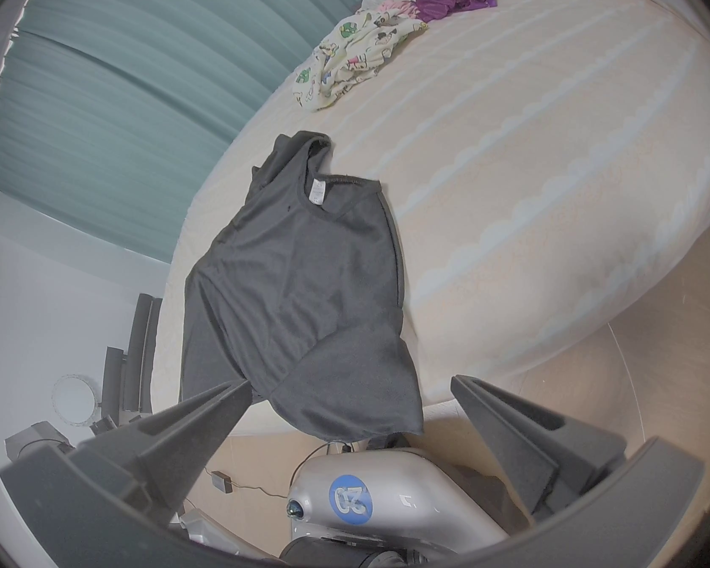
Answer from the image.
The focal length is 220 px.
The range from the camera to the surface at 230,94 is 40 inches.
The surface at 166,212 lies at roughly 63 inches from the camera.
The distance from the camera to the surface at 489,113 is 6 inches.
The surface at 270,390 is at a depth of 9 inches.
